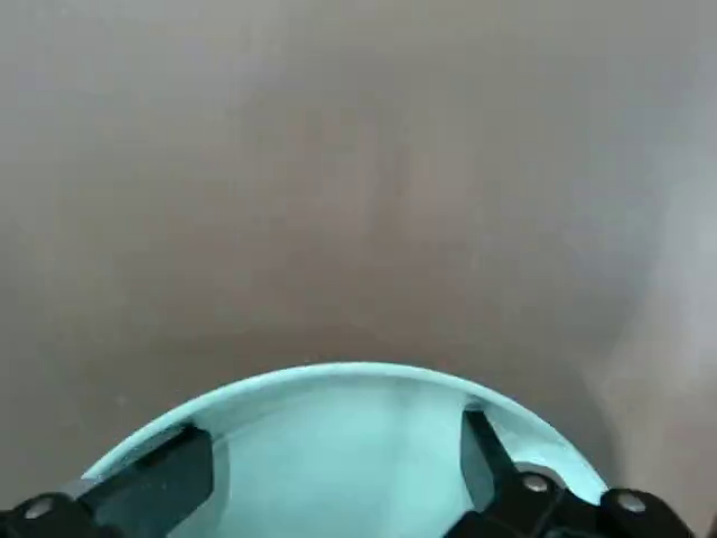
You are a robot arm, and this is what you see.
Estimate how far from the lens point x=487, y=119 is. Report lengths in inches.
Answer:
5.1 in
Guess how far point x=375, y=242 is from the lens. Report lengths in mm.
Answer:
133 mm
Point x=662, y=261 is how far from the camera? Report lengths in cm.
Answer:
15.1 cm
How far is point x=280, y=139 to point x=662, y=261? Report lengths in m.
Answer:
0.135 m
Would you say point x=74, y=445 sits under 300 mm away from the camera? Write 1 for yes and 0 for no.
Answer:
1
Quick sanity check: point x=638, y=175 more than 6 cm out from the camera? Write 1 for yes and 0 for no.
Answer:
1
